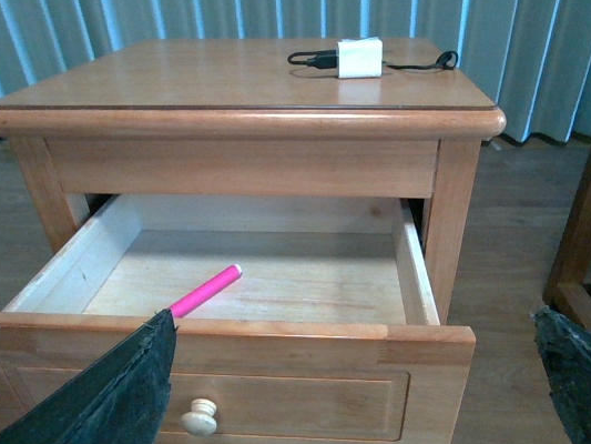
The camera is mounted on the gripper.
If I'm looking through this camera, how far away is the surface at (584,197)? No need to be exact. Tell me briefly.
Answer:
Its depth is about 736 mm.
Report the depth value at the surface at (442,111). No need to be exact. Tell me briefly.
Answer:
The depth is 374 mm.
Is the surface at (587,39) more remote from the camera than the surface at (278,411)? Answer yes or no.
Answer:
yes
